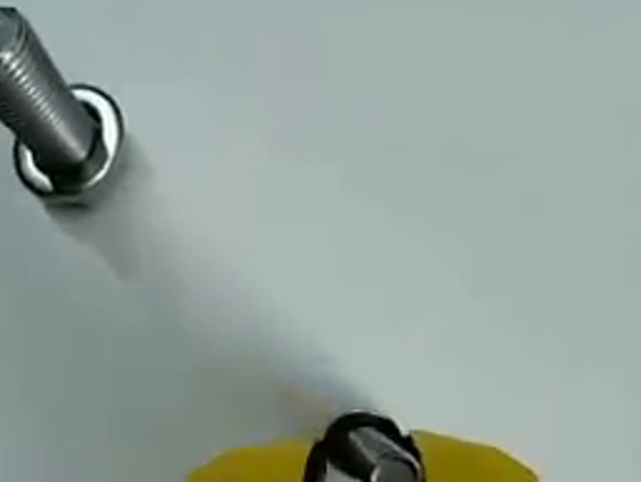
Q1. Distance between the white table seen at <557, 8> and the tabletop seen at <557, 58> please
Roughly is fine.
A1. 0.03 m

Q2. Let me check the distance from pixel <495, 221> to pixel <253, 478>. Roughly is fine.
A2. 0.11 m

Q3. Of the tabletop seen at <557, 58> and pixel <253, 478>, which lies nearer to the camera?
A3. pixel <253, 478>

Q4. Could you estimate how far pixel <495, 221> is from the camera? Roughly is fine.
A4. 0.16 m

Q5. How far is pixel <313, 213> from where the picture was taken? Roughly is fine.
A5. 0.15 m

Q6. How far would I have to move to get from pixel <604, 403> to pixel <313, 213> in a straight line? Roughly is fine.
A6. 0.11 m

